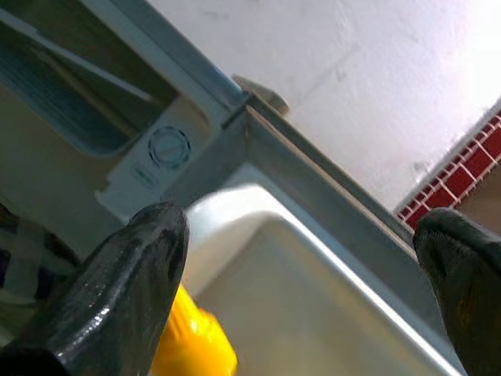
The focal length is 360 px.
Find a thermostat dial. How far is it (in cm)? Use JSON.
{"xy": [169, 148], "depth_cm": 35.6}
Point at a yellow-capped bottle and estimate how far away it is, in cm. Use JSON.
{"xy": [195, 354], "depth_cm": 12.2}
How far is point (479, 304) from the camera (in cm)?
7.3
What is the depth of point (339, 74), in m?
0.621
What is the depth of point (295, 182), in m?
0.234
